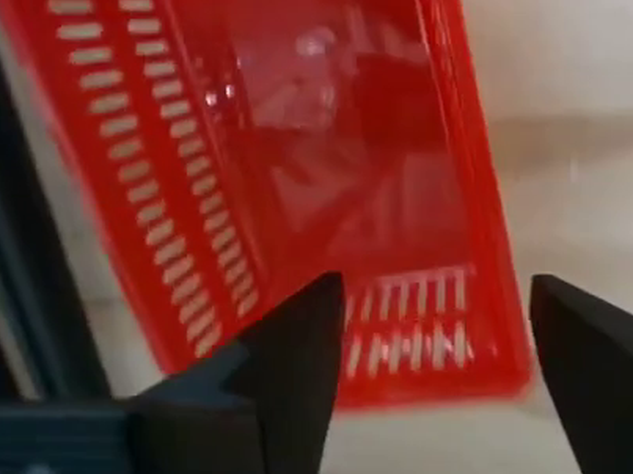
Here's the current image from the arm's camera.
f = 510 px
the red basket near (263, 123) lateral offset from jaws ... left by 6.2 centimeters
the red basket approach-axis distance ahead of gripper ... 10.7 centimeters
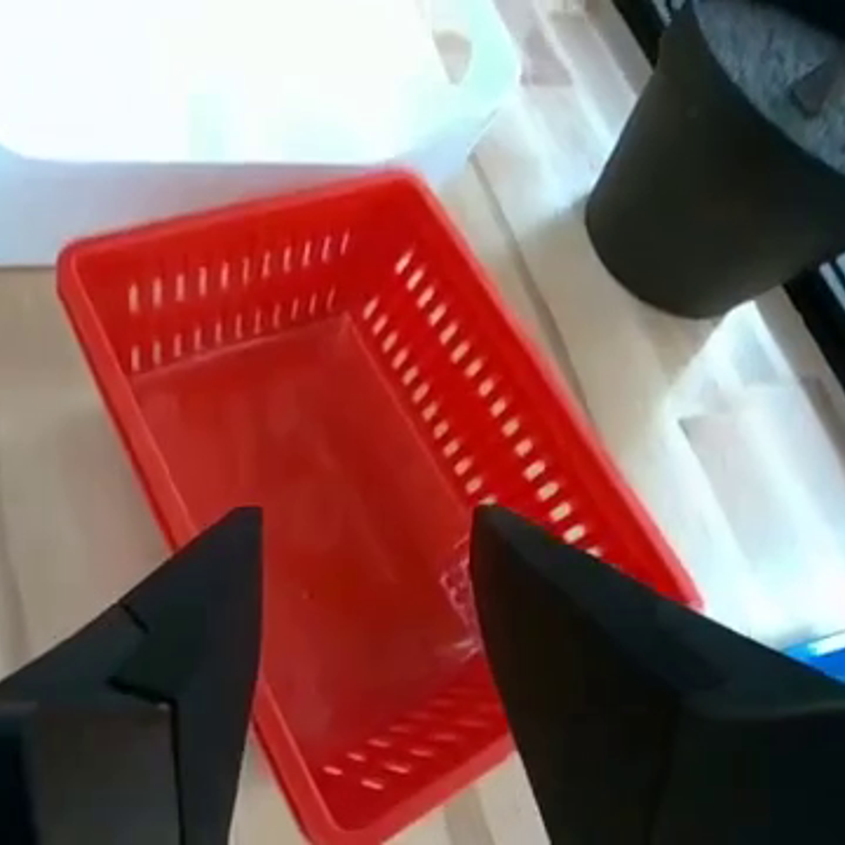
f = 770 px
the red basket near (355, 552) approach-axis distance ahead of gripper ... 11.3 centimeters
